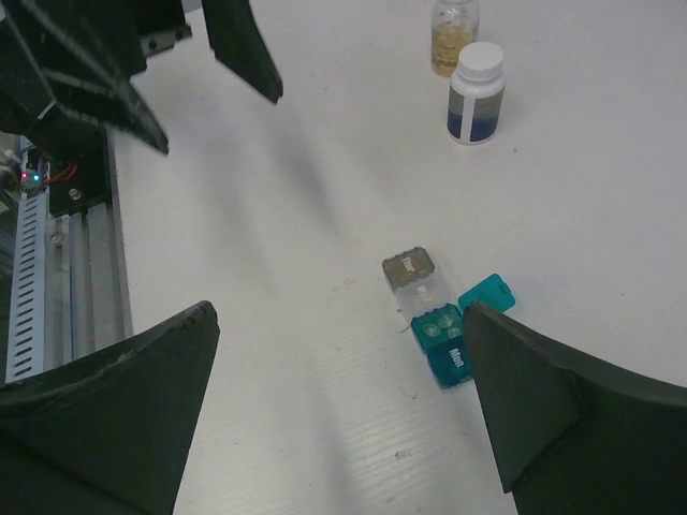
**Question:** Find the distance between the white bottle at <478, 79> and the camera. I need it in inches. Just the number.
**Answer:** 14.5

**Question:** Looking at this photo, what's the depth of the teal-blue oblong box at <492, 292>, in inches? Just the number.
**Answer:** 12.2

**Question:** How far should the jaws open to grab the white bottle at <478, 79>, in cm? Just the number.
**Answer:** 4.8

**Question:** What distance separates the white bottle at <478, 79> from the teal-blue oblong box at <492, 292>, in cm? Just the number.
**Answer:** 19.3

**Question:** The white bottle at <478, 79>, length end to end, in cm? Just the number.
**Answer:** 9.2

